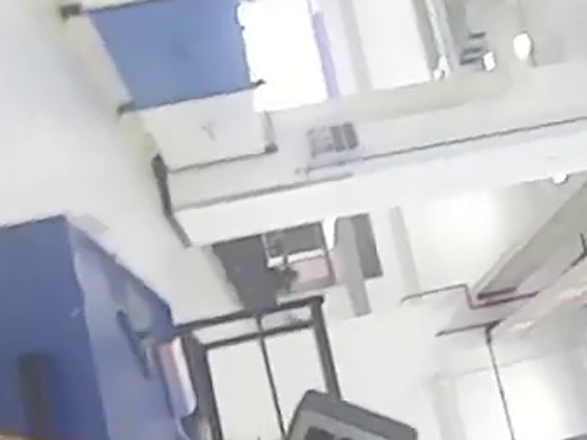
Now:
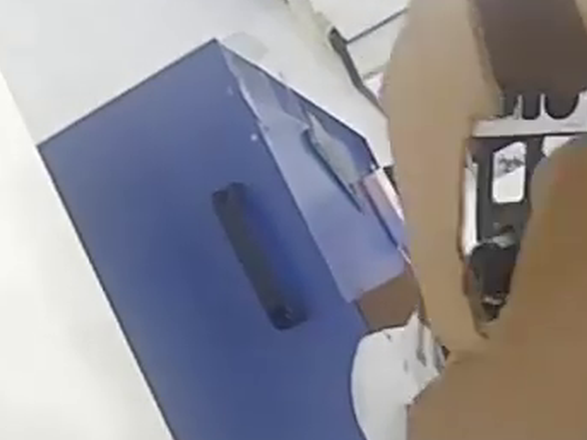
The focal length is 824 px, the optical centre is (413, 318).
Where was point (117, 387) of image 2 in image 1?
out of view
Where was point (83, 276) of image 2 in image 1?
out of view
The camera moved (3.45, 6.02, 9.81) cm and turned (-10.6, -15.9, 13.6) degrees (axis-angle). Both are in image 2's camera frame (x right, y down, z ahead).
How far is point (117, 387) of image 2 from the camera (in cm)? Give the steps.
In image 1: out of view, so can't triangulate
Estimated depth ≈ 61.9 cm
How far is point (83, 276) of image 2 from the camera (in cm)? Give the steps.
In image 1: out of view, so can't triangulate
Estimated depth ≈ 64.7 cm
